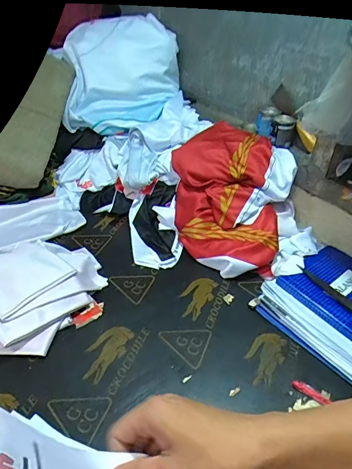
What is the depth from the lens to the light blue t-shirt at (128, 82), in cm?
91.5
